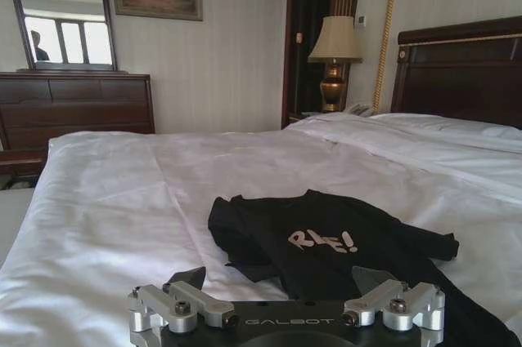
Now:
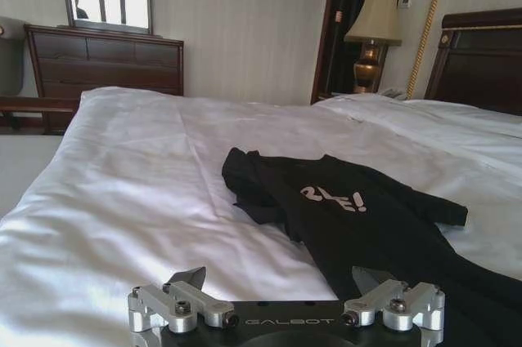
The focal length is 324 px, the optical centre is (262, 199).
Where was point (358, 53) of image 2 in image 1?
[322, 72]
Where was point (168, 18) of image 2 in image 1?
[131, 53]
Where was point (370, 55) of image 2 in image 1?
[334, 74]
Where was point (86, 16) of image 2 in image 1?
[47, 58]
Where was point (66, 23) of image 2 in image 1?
[26, 66]
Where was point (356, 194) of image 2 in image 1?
[345, 233]
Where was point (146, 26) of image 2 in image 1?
[109, 62]
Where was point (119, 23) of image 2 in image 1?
[82, 61]
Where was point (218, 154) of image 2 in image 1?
[200, 202]
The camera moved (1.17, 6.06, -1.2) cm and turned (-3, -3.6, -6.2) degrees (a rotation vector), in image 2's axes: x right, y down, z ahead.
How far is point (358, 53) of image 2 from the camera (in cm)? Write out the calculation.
Same point in image 1: (322, 72)
Lens distortion: small
Corrected for the turn = (322, 72) rotated by (3, 3.6, 6.2) degrees = (360, 59)
Shift in y = 59 - 53 = 6 px, too small to triangulate
Estimated depth ~ 355.4 cm
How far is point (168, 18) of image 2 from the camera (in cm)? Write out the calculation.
Same point in image 1: (131, 53)
Lens distortion: small
Corrected for the turn = (131, 53) rotated by (3, 3.6, 6.2) degrees = (168, 23)
Shift in y = 23 - 18 = 5 px, too small to triangulate
Estimated depth ~ 307.8 cm
